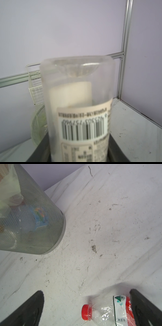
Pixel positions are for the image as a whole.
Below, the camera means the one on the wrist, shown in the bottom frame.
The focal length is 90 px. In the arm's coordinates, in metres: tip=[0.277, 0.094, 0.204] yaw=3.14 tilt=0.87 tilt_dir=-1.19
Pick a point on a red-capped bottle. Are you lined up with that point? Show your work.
Red-capped bottle: pixel (109, 311)
Spot straight below the gripper: (112, 281)
Error right in the image ≈ -0.013 m
Error up in the image ≈ -0.065 m
Image right, in the arm's axes = (cos(yaw), sin(yaw)) = (cos(3.14), sin(3.14)) = (-1.000, 0.002)
Image up, in the arm's axes = (-sin(yaw), cos(yaw)) = (-0.002, -1.000)
Move = error right * image right + error up * image up = -0.013 * (-1.000, 0.002) + (-0.065) * (-0.002, -1.000) = (0.013, 0.065) m
Goal = tip + move = (0.277, 0.094) + (0.013, 0.065) = (0.290, 0.159) m
Length of the move = sqrt(0.013^2 + 0.065^2) = 0.066 m
Lined up (within 0.02 m)? 0.066 >= 0.02, so no
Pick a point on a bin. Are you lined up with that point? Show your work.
Bin: pixel (13, 229)
Spot straight below the gripper: (112, 281)
Error right in the image ≈ -0.189 m
Error up in the image ≈ 0.114 m
Image right, in the arm's axes = (cos(yaw), sin(yaw)) = (cos(3.14), sin(3.14)) = (-1.000, 0.002)
Image up, in the arm's axes = (-sin(yaw), cos(yaw)) = (-0.002, -1.000)
Move = error right * image right + error up * image up = -0.189 * (-1.000, 0.002) + 0.114 * (-0.002, -1.000) = (0.189, -0.114) m
Goal = tip + move = (0.277, 0.094) + (0.189, -0.114) = (0.466, -0.020) m
Length of the move = sqrt(0.189^2 + (-0.114)^2) = 0.221 m
Lined up (within 0.02 m)? 0.221 >= 0.02, so no
